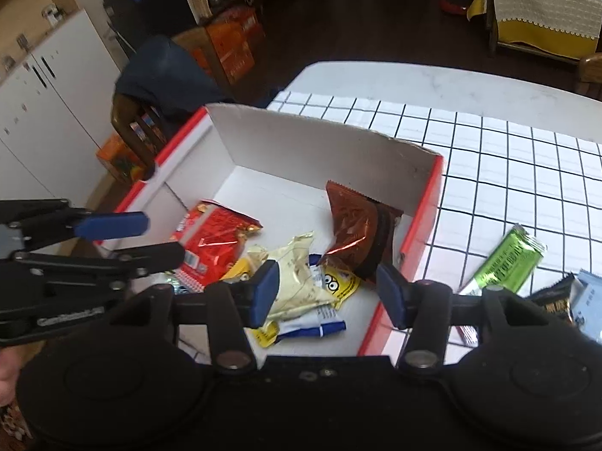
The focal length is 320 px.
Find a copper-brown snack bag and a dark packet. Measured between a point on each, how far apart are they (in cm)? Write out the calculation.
Copper-brown snack bag: pixel (357, 230), depth: about 27.6 cm
Dark packet: pixel (553, 301), depth: about 22.2 cm
Gap across the image: about 18.8 cm
Depth gap = 27.6 - 22.2 = 5.4 cm
Straight-line distance = sqrt(gap across the image^2 + depth gap^2) = sqrt(18.8^2 + 5.4^2) = 19.6 cm
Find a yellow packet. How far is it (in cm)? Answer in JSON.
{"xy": [336, 283], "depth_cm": 29.5}
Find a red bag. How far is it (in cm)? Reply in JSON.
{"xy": [212, 237], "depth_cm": 32.3}
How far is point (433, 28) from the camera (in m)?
1.93
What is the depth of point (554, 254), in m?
0.27
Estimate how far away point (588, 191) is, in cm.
30.3
